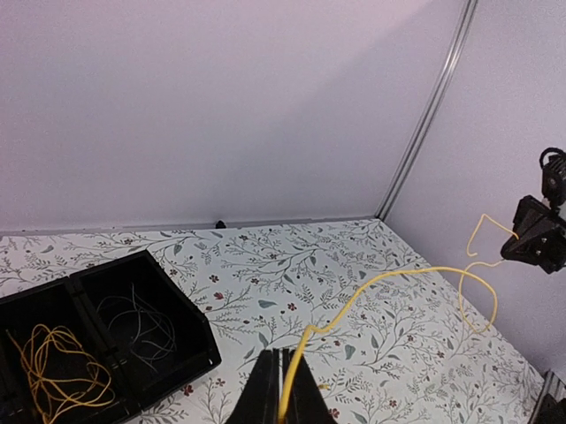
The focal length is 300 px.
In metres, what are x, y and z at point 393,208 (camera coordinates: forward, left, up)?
(0.954, -0.374, -0.003)

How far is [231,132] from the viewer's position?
56.2 cm

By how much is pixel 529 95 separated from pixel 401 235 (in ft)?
1.916

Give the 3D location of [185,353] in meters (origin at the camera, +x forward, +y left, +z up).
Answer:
(0.355, 0.126, -0.193)

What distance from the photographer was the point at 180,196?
1.920 ft

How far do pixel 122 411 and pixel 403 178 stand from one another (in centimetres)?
92.6

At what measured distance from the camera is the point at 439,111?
0.794 m

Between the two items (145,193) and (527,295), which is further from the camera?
(527,295)

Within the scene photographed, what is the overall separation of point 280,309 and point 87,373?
0.317 metres

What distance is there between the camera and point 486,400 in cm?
39.5

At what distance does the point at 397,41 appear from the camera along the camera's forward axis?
620 mm

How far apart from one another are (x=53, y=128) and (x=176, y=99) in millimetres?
218

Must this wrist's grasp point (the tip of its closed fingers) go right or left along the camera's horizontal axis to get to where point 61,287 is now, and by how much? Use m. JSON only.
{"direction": "left", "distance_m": 0.266}

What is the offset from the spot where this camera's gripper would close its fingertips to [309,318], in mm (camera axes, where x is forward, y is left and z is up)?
(395, -49, -136)

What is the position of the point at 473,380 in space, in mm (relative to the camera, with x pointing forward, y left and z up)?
(437, -376, -335)

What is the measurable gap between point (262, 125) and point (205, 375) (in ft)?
1.501

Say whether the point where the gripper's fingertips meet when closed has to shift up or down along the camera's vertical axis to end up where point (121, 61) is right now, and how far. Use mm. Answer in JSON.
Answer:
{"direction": "up", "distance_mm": 281}

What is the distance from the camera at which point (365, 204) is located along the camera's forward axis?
92.3 centimetres

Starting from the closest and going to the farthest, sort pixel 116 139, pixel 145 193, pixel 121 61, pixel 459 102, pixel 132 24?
1. pixel 132 24
2. pixel 121 61
3. pixel 116 139
4. pixel 145 193
5. pixel 459 102

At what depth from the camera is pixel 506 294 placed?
2.061ft

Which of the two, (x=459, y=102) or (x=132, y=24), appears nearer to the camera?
(x=132, y=24)

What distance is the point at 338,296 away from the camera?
561mm

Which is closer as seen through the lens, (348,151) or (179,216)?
(179,216)

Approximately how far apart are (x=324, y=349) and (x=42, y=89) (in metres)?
0.606

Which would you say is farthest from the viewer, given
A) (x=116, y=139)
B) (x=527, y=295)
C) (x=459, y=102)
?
(x=459, y=102)

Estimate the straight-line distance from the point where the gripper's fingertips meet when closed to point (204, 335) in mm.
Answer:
274

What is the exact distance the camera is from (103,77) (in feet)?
1.271
